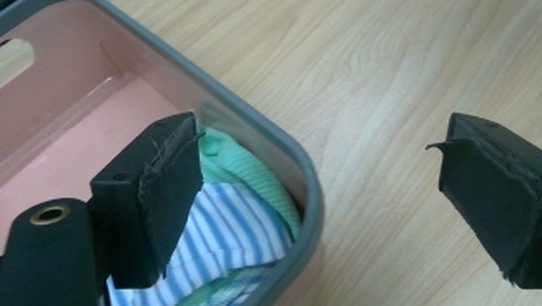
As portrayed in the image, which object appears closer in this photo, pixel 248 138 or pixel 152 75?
pixel 248 138

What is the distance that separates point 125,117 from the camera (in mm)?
298

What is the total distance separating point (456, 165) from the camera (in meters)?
0.095

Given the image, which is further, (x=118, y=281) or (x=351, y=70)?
(x=351, y=70)

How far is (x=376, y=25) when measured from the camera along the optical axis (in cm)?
28.7

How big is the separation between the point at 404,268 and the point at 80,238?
0.585ft

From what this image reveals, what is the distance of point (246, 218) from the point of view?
19.8 centimetres

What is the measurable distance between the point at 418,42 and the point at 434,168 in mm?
108

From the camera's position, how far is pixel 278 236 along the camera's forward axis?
0.189m

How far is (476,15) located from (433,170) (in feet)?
0.462

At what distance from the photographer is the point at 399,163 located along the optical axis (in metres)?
0.227

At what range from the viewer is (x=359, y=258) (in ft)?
0.679

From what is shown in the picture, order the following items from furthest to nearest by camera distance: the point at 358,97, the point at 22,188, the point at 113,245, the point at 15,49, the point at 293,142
1. the point at 15,49
2. the point at 22,188
3. the point at 358,97
4. the point at 293,142
5. the point at 113,245

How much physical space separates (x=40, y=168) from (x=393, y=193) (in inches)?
10.45

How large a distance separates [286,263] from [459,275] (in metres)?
0.115

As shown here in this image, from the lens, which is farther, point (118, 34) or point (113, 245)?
point (118, 34)

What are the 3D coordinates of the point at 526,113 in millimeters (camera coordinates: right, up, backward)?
(165, 25, -221)

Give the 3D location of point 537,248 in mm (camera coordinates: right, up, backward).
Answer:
(54, -19, -70)

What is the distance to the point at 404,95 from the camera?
250mm

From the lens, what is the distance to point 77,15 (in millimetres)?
276

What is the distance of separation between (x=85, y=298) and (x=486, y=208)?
0.084 m

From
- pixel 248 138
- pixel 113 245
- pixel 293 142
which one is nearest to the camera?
pixel 113 245

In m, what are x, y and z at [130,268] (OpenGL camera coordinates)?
(-0.029, -0.024, -0.078)
